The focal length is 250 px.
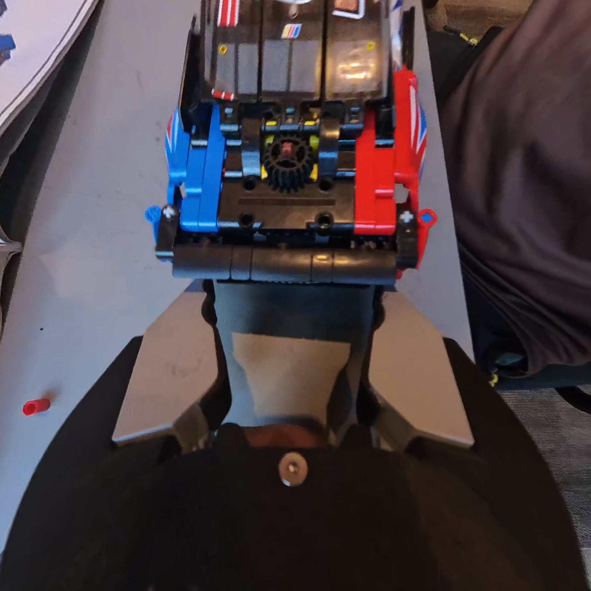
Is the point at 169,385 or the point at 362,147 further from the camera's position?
the point at 362,147

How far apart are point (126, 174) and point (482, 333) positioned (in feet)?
1.19

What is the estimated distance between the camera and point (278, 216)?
0.311 feet

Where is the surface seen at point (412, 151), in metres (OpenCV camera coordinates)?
(0.046, -0.056, 0.097)

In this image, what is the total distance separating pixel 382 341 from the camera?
86mm

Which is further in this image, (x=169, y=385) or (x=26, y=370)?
(x=26, y=370)

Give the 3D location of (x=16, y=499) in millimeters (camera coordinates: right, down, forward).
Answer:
(-148, 108, 132)

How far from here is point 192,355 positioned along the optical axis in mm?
80

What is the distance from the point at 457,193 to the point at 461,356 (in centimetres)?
23.7

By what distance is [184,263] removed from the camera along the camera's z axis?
9.6 cm

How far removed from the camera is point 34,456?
0.14 meters

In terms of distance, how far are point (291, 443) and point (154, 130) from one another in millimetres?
231

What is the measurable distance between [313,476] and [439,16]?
1.80 metres

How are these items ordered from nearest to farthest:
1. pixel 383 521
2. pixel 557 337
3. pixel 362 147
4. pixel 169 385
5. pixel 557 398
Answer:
pixel 383 521
pixel 169 385
pixel 362 147
pixel 557 337
pixel 557 398

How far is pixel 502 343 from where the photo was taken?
0.27 meters

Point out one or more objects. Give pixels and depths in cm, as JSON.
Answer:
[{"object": "small red lego pin", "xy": [35, 407], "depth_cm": 13.5}]

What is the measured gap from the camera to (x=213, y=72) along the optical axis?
94mm

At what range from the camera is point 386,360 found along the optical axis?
78 millimetres
